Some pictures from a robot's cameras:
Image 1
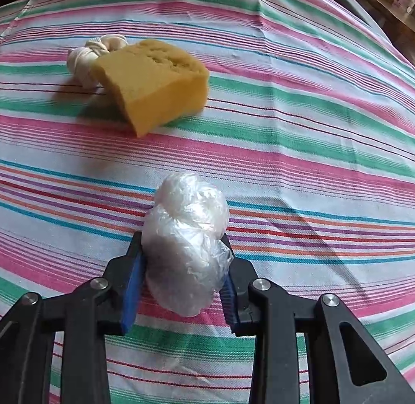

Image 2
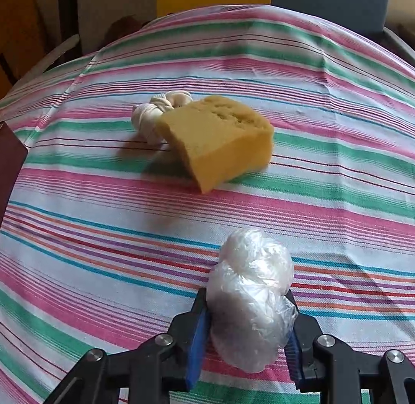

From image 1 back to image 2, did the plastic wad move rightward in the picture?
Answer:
yes
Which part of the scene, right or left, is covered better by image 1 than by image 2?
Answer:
right
